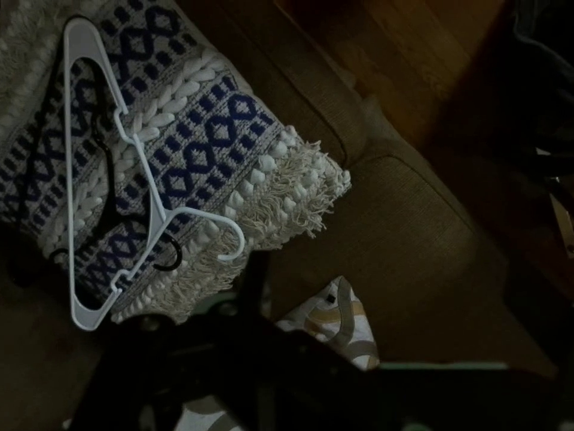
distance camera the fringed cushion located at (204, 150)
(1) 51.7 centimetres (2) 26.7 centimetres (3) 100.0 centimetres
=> (1)
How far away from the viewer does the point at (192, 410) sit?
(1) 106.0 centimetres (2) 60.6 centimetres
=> (2)
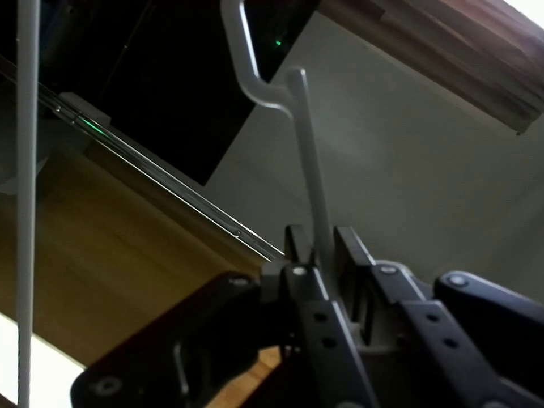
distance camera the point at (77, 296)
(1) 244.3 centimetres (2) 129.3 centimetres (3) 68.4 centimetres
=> (2)
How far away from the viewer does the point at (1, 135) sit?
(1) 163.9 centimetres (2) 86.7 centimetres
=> (1)
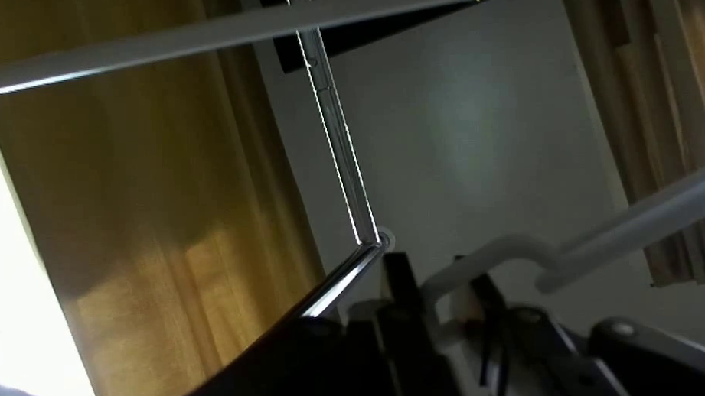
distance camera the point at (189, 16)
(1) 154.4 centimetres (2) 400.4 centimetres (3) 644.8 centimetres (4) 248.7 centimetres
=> (1)
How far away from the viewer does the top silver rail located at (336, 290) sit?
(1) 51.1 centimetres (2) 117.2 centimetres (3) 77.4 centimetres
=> (1)
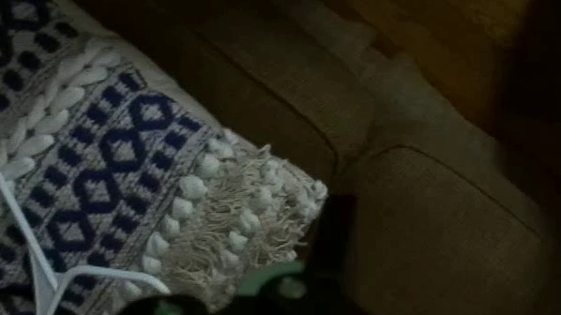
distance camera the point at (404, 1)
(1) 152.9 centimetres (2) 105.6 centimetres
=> (2)
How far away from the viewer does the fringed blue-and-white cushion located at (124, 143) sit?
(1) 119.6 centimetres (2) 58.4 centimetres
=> (2)
